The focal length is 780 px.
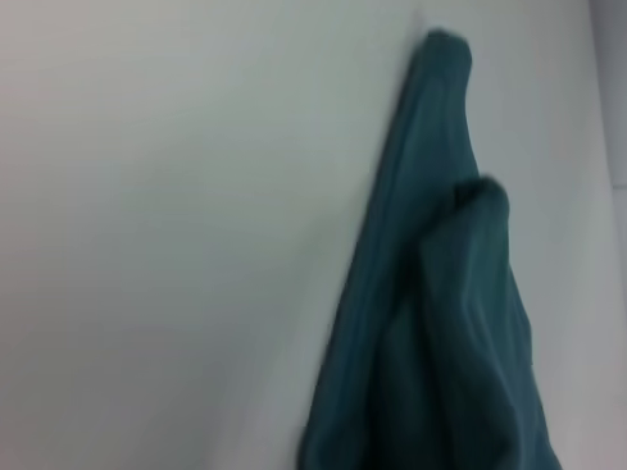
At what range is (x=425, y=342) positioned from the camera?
222mm

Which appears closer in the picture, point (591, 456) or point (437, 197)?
point (437, 197)

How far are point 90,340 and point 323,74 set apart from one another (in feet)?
0.36

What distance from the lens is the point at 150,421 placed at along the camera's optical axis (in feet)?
0.42

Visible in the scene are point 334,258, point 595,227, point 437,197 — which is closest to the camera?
point 334,258

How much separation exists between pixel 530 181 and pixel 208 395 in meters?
0.38

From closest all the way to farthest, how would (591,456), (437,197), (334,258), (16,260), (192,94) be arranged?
(16,260), (192,94), (334,258), (437,197), (591,456)

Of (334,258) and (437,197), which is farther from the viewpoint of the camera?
(437,197)

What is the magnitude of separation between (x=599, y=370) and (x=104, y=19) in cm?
73.1

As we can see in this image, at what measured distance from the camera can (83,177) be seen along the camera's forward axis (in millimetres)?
117

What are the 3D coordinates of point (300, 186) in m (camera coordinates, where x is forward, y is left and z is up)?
(0.187, 0.003, 0.012)

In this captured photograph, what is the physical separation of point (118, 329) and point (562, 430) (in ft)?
1.54

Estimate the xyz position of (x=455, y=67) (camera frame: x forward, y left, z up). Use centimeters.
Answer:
(27.9, -5.0, 5.9)

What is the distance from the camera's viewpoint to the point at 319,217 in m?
0.20

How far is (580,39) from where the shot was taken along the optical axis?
757mm

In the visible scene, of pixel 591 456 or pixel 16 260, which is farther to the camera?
pixel 591 456

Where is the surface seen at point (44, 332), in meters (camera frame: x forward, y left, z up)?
(0.108, 0.038, -0.014)

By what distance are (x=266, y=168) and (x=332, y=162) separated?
0.04 m

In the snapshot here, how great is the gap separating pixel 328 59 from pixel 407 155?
0.166 feet

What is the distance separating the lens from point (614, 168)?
961mm

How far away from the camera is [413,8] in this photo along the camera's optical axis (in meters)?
0.28

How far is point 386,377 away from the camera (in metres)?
0.21

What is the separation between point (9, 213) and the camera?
10.3 centimetres
